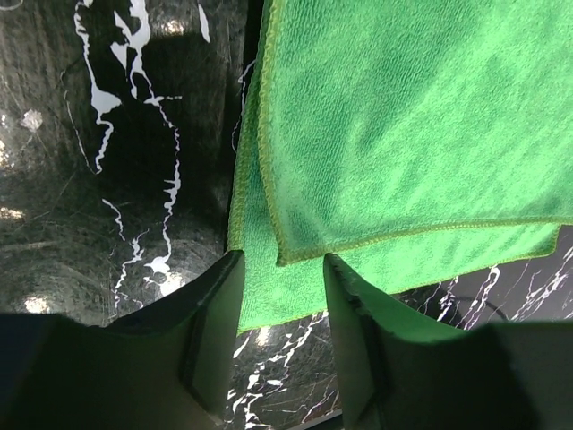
> I need to know: is pixel (397, 296) over 36 cm from the camera? Answer in JSON.
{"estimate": false}
> i need the depth for pixel (525, 292)
Answer in centimetres. Answer in JSON.
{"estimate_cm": 35.8}
> Pixel (476, 168) vs pixel (204, 341): how much deeper into the scene is the first? Answer in centimetres. Answer in JSON.
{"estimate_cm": 11.2}
> How distant is pixel (499, 260) from pixel (397, 296)? Answer in centimetres. Answer in JSON.
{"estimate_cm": 10.0}
> Compute the depth of pixel (148, 38) in camera coordinates. Answer in centimetres. Answer in JSON.
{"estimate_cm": 10.5}
> Estimate the camera's range to pixel (499, 260). Answer in centimetres. Answer in JSON.
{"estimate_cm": 28.1}
